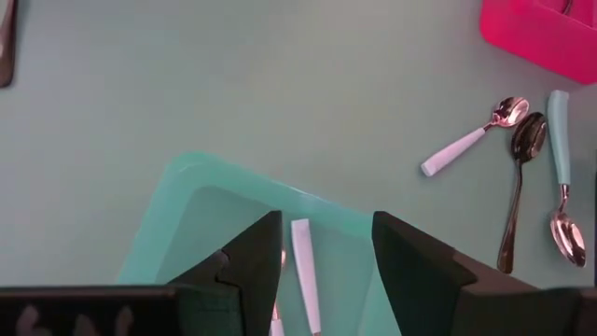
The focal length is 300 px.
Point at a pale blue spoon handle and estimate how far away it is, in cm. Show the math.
Position in the image: (558, 97)
Endpoints: (557, 90), (559, 183)
Span in pixels = √((559 − 557)² + (183 − 90)²) = 93 px
Physical span ≈ 10.8 cm
Distance = focal length × physical span / span in pixels = 300 × 10.8 / 93 = 34.8 cm
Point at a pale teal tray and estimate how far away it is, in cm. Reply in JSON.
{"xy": [212, 197], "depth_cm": 24.3}
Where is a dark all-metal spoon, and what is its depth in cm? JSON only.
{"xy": [525, 146], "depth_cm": 31.8}
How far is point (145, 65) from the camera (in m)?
0.250
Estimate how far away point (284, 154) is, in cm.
26.4
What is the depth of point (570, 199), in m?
0.328
